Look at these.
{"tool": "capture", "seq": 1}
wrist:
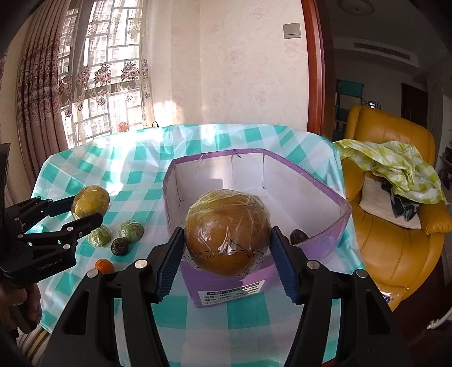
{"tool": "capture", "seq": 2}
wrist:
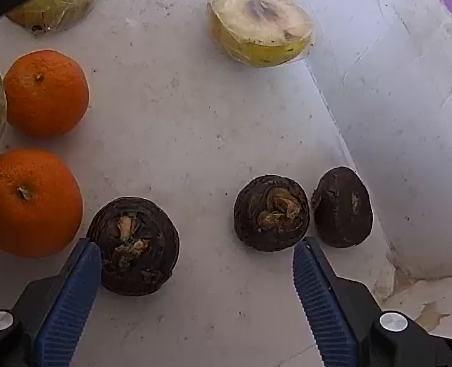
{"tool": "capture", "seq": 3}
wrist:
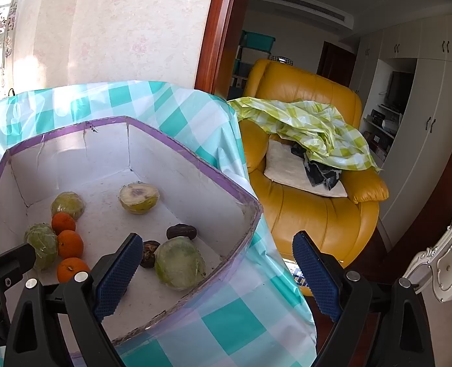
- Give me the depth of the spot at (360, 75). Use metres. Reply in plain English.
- The spot at (360, 75) is at a depth of 2.417 metres.
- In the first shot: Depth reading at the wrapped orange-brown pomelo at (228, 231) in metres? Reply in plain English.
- In camera coordinates, the wrapped orange-brown pomelo at (228, 231) has a depth of 0.096 metres.
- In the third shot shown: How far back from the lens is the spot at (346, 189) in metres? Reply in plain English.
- The spot at (346, 189) lies at roughly 0.866 metres from the camera.
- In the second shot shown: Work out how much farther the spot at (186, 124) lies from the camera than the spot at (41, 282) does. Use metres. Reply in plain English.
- Measured from the camera, the spot at (186, 124) sits behind the spot at (41, 282) by 0.108 metres.
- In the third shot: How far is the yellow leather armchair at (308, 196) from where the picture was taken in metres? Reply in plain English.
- The image puts the yellow leather armchair at (308, 196) at a depth of 0.828 metres.
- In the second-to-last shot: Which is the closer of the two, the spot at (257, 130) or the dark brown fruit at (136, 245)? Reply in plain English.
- Of the dark brown fruit at (136, 245) and the spot at (257, 130), the one nearer the lens is the dark brown fruit at (136, 245).
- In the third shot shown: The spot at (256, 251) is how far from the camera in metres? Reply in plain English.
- The spot at (256, 251) has a depth from the camera of 0.253 metres.
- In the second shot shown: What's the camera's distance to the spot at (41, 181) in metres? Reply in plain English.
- The camera sees the spot at (41, 181) at a depth of 0.128 metres.
